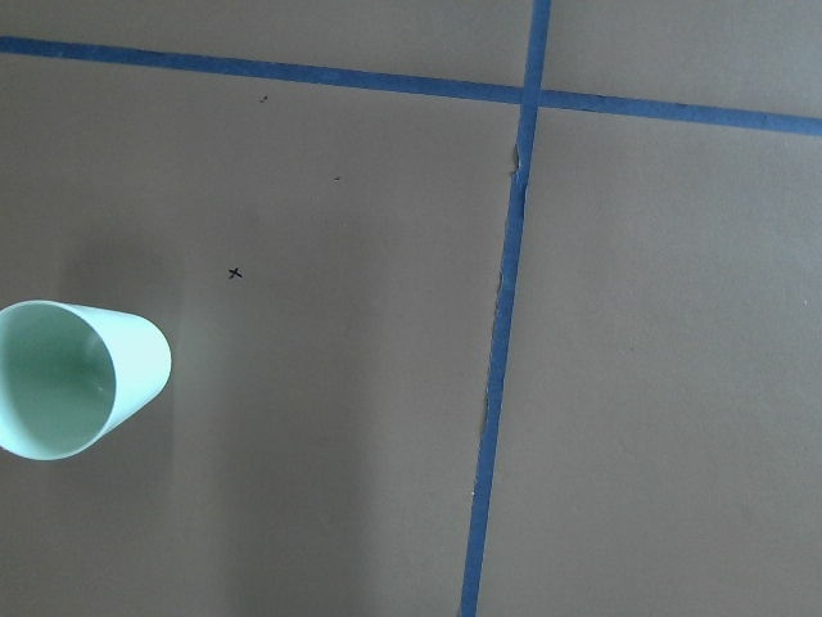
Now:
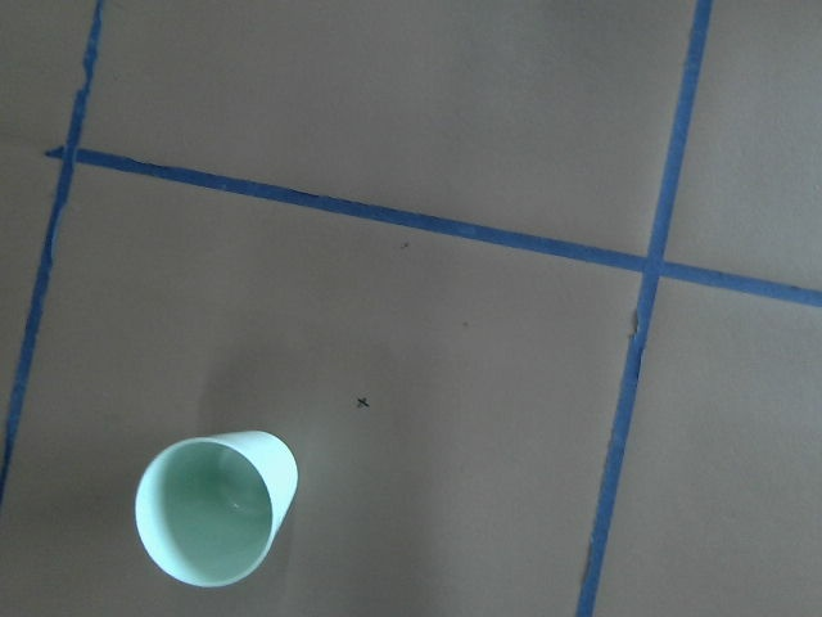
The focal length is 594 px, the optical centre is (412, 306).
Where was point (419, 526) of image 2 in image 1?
[307, 397]
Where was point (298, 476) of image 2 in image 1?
[172, 356]
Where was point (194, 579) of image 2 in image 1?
[35, 453]
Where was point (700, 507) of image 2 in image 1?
[598, 346]
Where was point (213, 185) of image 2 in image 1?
[49, 53]
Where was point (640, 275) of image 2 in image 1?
[517, 108]
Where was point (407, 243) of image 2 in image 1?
[266, 96]
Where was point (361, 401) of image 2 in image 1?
[233, 272]
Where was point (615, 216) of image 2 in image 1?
[486, 45]
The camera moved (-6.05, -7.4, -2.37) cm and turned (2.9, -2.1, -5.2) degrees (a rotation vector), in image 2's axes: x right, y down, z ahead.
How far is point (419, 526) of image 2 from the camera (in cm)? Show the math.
In image 1: (307, 397)
Lens distortion: small
With the camera's turn undone = (307, 397) rotated by (-2.9, 2.1, 5.2) degrees = (319, 418)
Parallax in y = 418 - 526 = -108 px
Pixels from centre = 418 - 306 = 112 px
Depth = (focal length · move down - pixels from centre · move ahead) / parallax = (594 · (-7.4) - 112 · (-2.37)) / (-108) = (-4395.6 - (-265.44)) / (-108) = -4130.16 / (-108) = 38.2 cm
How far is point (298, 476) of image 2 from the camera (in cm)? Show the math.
In image 1: (172, 356)
Lens distortion: small
With the camera's turn undone = (172, 356) rotated by (-2.9, 2.1, 5.2) degrees = (191, 365)
Parallax in y = 365 - 476 = -111 px
Pixels from centre = 365 - 306 = 59 px
Depth = (focal length · move down - pixels from centre · move ahead) / parallax = (594 · (-7.4) - 59 · (-2.37)) / (-111) = (-4395.6 - (-139.83)) / (-111) = -4255.77 / (-111) = 38.3 cm
